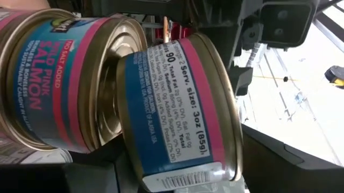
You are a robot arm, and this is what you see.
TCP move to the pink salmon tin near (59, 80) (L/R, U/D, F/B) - Left by 0.06 meters; up by 0.04 meters; back by 0.03 meters
